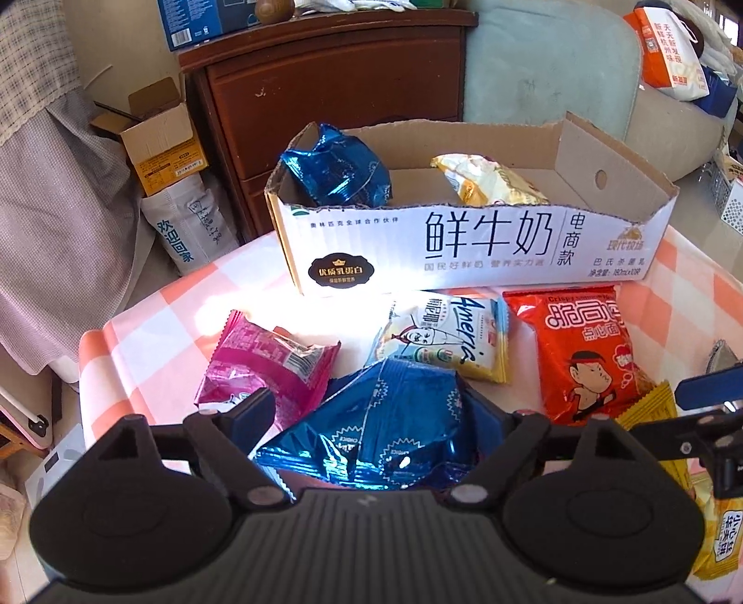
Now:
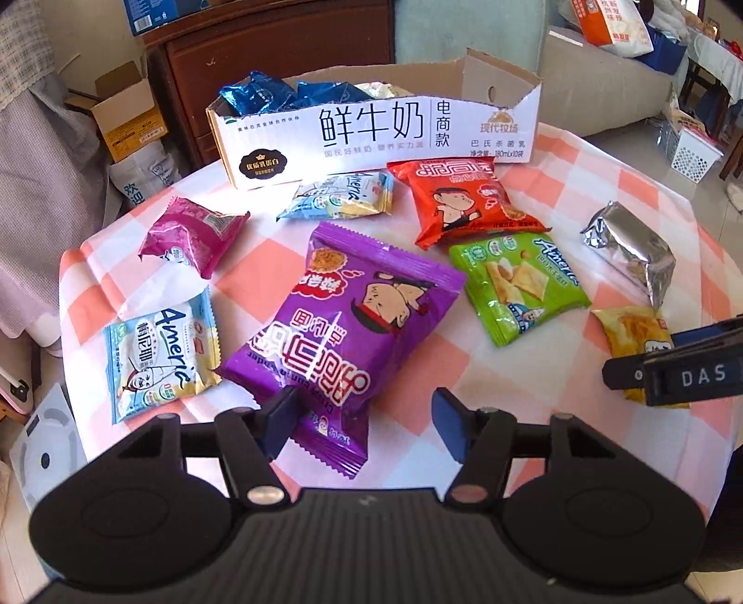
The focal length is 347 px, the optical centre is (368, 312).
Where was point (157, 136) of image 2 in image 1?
[195, 169]
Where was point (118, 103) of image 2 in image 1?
[151, 130]
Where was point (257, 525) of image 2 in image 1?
on the gripper
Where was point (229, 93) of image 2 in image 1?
[293, 160]
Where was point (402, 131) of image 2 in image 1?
[524, 247]
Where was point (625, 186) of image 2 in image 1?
[718, 299]
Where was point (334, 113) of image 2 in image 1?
[446, 218]
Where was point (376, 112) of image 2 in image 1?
[500, 221]
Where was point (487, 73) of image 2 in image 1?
[594, 150]
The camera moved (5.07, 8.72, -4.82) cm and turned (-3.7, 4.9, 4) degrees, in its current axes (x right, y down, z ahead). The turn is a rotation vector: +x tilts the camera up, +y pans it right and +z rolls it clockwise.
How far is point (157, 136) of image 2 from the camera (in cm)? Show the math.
Match in image 1: (195, 169)
Lens distortion: too large to triangulate
Depth by eye ≈ 53.5 cm
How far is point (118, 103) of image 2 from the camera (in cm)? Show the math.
Match in image 1: (151, 130)
Lens distortion: too large to triangulate
Depth by eye ≈ 42.1 cm
